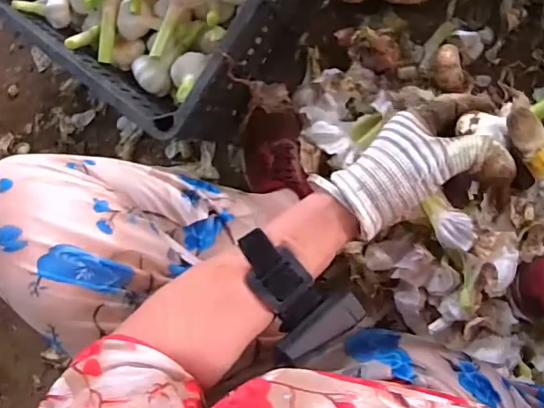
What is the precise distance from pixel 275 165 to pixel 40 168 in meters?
0.328

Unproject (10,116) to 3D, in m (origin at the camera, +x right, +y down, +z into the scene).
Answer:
(-0.463, -0.146, 0.780)

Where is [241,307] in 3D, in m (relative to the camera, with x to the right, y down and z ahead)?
(-0.020, 0.069, 0.324)

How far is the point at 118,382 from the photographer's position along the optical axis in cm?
26.9

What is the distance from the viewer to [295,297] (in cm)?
33.4

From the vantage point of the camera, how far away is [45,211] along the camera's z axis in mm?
332

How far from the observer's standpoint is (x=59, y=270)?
0.338 meters

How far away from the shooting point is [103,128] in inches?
29.29

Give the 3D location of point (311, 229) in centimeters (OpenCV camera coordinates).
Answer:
(2.6, 1.7, 33.3)

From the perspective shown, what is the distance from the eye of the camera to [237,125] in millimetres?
679

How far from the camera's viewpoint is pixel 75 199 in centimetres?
35.5

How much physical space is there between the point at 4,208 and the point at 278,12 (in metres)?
0.402

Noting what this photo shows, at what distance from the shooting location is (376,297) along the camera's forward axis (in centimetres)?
61.2

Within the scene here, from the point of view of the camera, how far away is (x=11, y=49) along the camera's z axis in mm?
779
